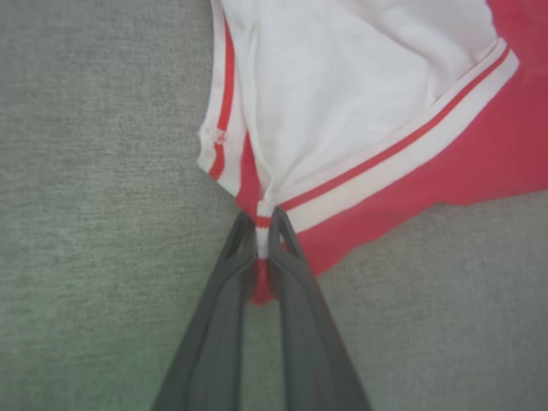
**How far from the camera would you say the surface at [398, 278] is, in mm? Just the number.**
122

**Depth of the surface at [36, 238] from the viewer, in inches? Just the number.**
3.7

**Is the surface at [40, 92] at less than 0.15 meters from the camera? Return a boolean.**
true

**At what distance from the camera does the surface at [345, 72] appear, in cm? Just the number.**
12.3

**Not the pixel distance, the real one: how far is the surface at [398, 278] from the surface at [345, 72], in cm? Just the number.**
9.3

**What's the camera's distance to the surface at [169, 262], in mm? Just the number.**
102

